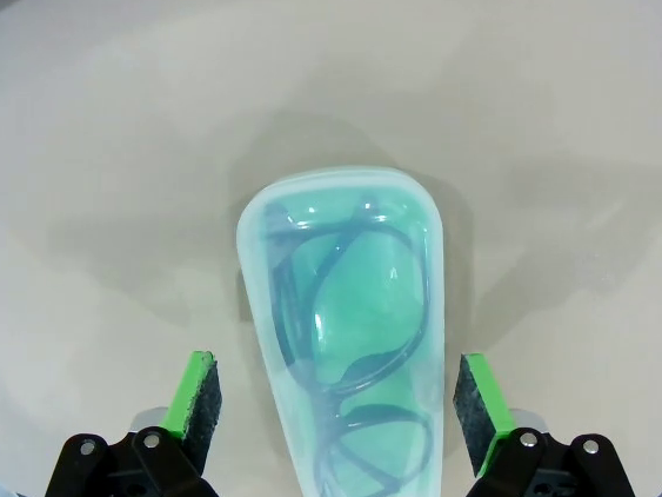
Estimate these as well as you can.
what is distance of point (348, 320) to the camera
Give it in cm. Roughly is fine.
15 cm.
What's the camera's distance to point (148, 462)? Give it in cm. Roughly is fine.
8 cm.
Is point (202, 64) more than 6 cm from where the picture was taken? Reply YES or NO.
YES.
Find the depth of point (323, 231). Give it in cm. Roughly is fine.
14 cm.
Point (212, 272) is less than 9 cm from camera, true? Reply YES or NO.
NO.
